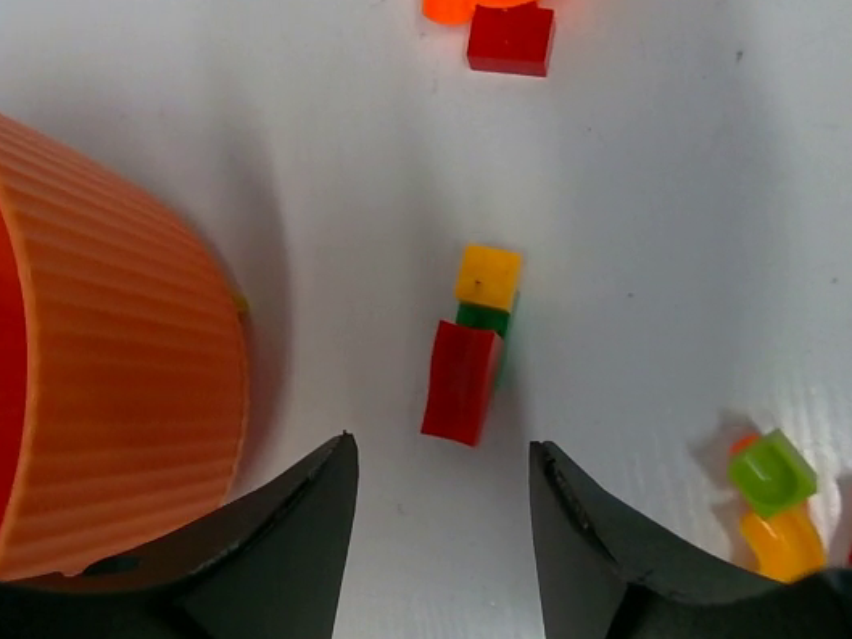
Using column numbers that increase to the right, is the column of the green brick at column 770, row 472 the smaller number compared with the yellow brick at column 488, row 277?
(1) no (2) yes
(1) no

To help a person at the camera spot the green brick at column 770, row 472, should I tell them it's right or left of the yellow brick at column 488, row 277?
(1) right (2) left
(1) right

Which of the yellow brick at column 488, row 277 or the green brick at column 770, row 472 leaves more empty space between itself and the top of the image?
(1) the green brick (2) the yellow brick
(1) the green brick

